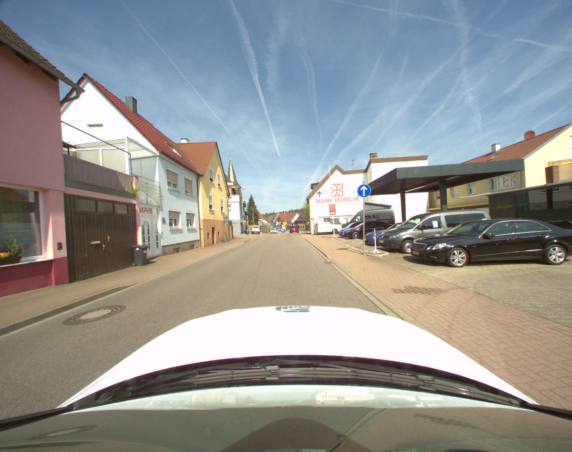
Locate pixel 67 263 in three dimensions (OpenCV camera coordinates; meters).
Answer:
(-6.85, 1.17, 6.60)

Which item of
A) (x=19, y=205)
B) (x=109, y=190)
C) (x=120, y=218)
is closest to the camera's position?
(x=19, y=205)

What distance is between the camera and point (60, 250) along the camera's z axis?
21.1 feet

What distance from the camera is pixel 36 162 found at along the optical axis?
5.91 m

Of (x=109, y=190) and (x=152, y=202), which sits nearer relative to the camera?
(x=109, y=190)

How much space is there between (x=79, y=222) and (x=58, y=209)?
2.56 feet

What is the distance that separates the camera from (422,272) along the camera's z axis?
615 centimetres

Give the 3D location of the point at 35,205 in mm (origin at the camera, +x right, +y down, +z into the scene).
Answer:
(-7575, -571, 6363)

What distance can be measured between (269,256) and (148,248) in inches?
219

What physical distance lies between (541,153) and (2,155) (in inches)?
1270

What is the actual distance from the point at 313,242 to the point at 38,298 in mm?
15128

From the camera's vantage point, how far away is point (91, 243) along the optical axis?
754 centimetres

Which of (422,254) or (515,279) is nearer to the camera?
(515,279)

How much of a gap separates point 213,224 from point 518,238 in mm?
20315

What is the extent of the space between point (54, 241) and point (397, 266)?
1061cm

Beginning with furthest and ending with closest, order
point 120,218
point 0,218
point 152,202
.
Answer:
1. point 152,202
2. point 120,218
3. point 0,218

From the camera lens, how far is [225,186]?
25868 millimetres

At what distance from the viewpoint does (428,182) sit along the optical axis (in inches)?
593

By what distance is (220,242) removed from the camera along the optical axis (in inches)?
892

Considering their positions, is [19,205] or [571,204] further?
[571,204]

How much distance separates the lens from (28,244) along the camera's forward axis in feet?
18.8

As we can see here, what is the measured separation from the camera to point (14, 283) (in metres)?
5.32

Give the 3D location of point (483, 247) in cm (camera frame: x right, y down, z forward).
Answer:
(662, 78, 731)
